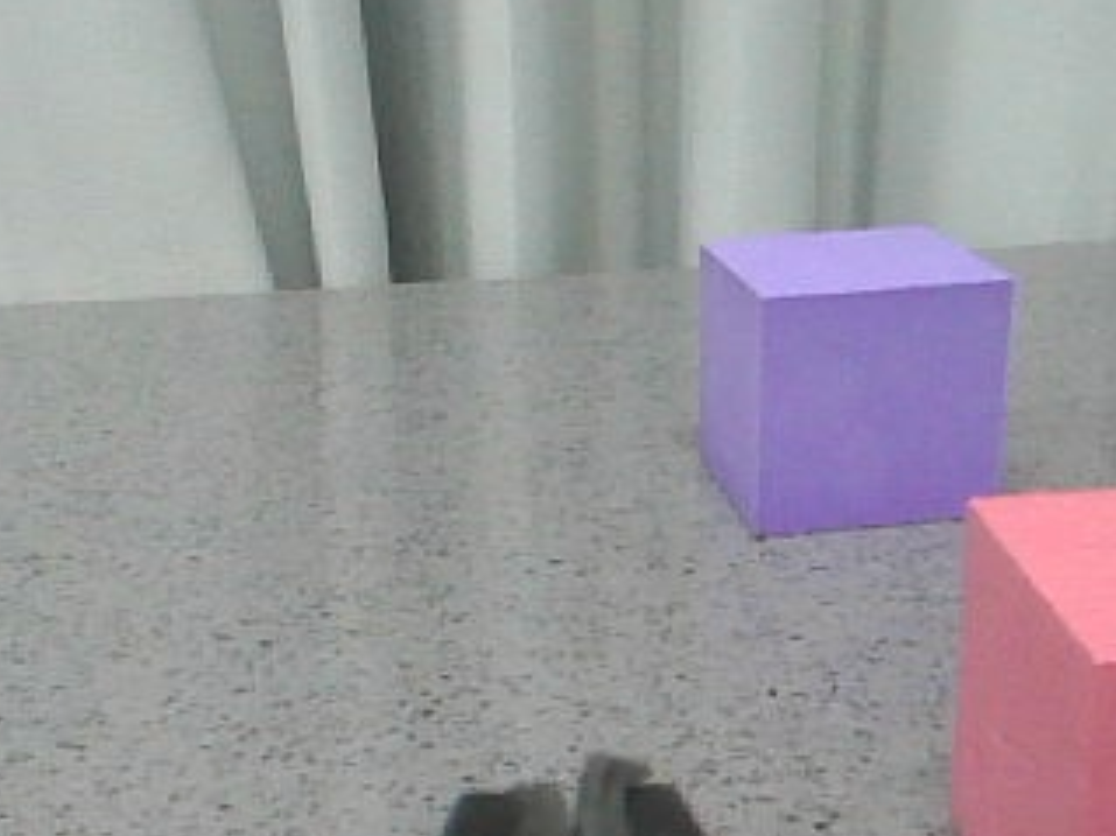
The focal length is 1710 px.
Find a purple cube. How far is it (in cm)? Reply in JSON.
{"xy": [851, 344], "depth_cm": 39.6}
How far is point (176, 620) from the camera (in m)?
0.38
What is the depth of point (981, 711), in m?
0.27
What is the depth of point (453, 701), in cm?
33.8
